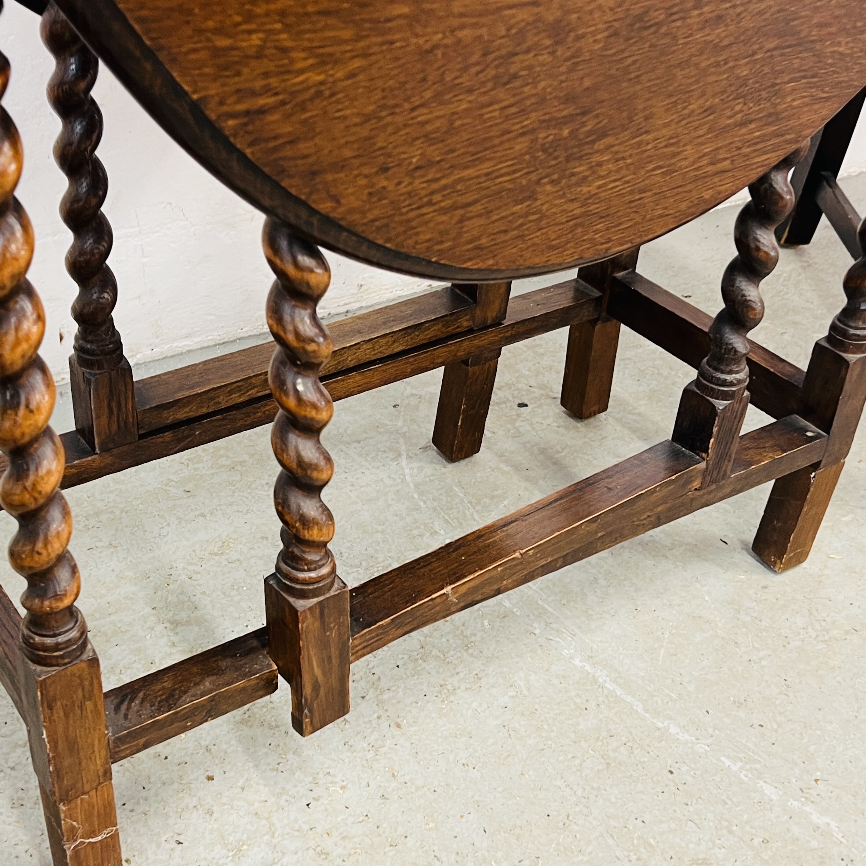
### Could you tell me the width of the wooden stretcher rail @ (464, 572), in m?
0.053

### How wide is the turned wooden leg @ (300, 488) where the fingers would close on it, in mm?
44

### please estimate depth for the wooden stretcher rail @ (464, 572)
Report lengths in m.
1.230

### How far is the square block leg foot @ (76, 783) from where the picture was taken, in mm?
1105

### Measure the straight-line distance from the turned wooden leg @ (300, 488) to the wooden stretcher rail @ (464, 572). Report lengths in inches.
7.5

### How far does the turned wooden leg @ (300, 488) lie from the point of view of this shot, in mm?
1108

